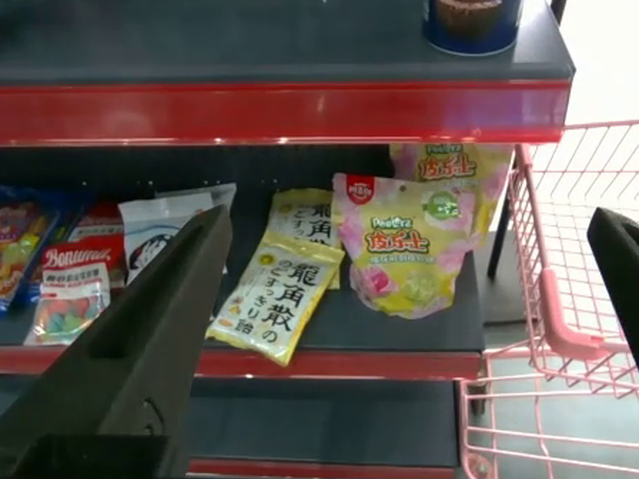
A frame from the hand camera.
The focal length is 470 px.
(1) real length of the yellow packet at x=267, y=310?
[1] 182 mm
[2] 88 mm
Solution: 1
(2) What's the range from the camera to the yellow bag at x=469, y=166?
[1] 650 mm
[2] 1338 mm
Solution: 1
